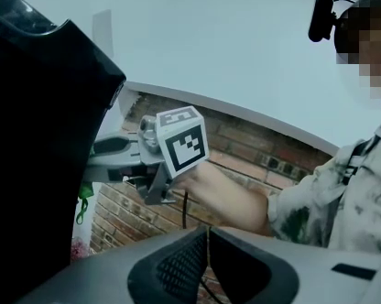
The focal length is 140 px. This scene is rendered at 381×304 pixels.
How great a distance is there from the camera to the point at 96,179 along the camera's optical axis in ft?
0.522

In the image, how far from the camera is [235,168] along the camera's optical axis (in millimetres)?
522

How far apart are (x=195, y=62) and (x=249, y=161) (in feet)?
1.433

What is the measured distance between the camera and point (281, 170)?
475mm

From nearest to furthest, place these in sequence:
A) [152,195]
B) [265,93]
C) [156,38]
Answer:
[152,195] < [265,93] < [156,38]

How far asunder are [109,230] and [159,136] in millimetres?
719

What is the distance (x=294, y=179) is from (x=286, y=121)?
25.7 centimetres

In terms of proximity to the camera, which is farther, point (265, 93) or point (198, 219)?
point (198, 219)

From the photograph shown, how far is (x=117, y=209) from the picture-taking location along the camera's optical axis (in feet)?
2.004

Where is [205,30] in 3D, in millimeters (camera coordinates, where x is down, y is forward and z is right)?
(-534, 494, 52)

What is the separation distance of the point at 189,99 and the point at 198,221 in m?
0.483

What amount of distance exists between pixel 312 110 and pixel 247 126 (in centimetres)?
25.1

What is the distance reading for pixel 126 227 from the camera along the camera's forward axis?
58.4cm

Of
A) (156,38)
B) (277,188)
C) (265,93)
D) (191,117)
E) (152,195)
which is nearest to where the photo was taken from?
(191,117)

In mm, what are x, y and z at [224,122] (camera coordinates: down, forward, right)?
(-127, 564, 139)

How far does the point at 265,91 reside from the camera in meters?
0.396

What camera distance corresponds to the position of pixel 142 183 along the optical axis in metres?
0.209

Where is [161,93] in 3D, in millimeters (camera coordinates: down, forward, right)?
(-243, 557, -123)

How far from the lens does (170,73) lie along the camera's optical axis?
1.596 ft

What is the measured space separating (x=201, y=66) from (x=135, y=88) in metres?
0.320

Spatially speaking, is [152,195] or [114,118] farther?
[114,118]

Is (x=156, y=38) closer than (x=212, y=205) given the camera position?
No

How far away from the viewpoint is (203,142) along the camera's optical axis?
0.623ft
